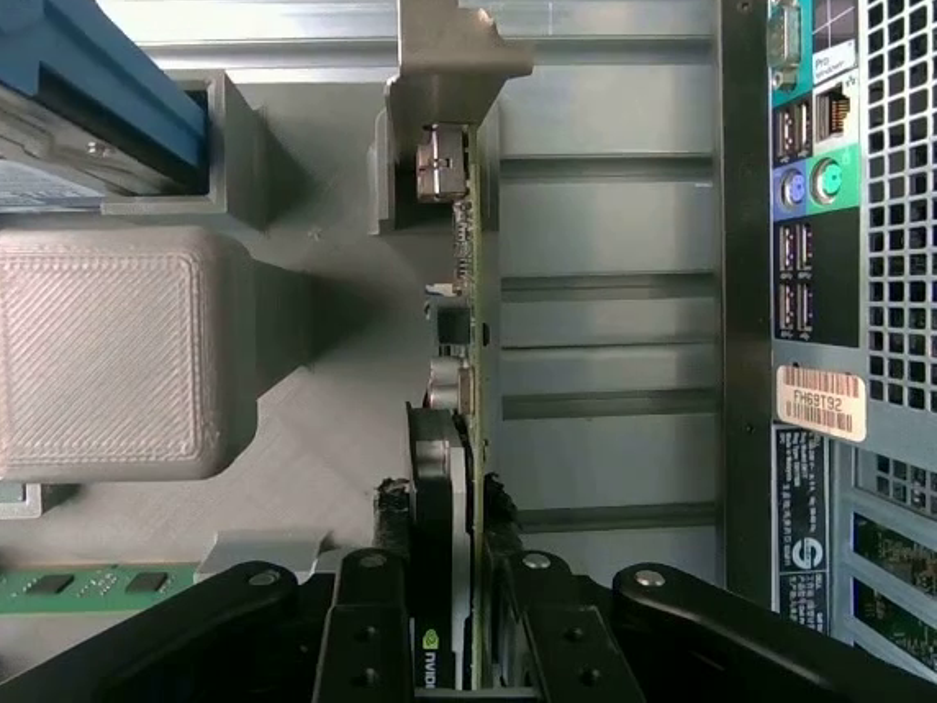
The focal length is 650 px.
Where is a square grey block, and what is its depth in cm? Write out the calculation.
Pixel: (102, 351)
Edge pixels: (114, 229), (119, 481)
Size in pixels = sqrt((119 - 114)^2 + (481 - 229)^2) = 252 px
Real size: about 2.8 cm
Depth = focal length * real size / size in pixels = 650 * 2.8 / 252 = 7.2 cm
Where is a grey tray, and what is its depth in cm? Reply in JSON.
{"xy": [330, 459], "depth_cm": 21.0}
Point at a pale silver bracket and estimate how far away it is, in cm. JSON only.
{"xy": [438, 31], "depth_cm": 11.2}
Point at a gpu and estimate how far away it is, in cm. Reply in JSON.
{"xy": [464, 312], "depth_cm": 14.4}
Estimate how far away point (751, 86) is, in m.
0.198
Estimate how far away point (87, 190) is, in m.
0.162
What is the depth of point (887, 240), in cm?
15.4
